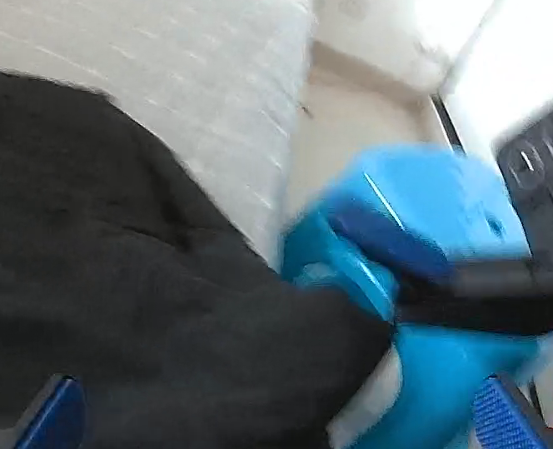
Query: Which is more close to camera, the point at [151, 20] or the point at [412, 94]?
Result: point at [151, 20]
Query: checking depth order, the point at [546, 143] or the point at [367, 137] nearer the camera?
Result: point at [546, 143]
Query: the camera and the point at [400, 177] more than 0.3 m apart? (yes/no)
Result: Yes
Query: Please give distance of the point at [367, 137] from the point at [412, 94]. Answer in meters.
Result: 0.55
Query: is the camera less than 1.3 m away from the point at [358, 42]
(yes/no)
Result: No
Query: Straight-line distance, the point at [358, 42] to the point at [416, 104]? Answer in meters.
Result: 0.37
Query: Tell me how far it is between the point at [400, 177] and the point at [546, 143]. Answer in meters.
Result: 0.40
